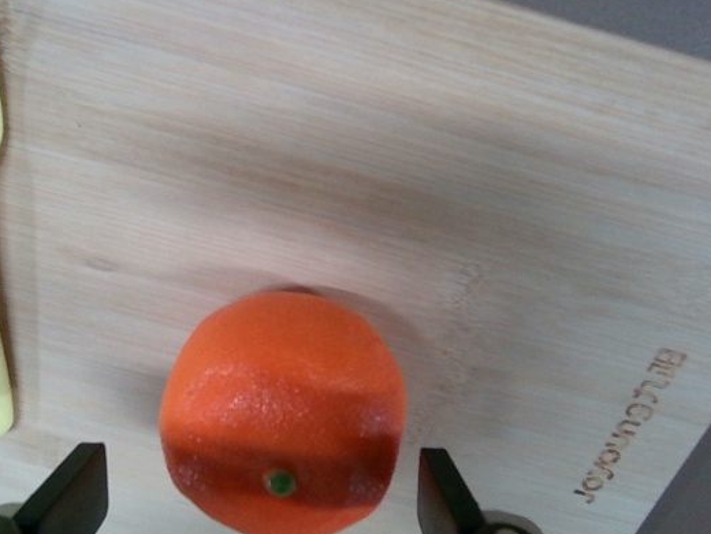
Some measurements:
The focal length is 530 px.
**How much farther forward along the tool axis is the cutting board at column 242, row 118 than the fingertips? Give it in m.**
0.007 m

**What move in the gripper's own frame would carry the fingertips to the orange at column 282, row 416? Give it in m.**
Right by 0.007 m; up by 0.028 m; back by 0.024 m

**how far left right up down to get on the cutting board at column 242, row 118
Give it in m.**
Left by 0.006 m; up by 0.110 m

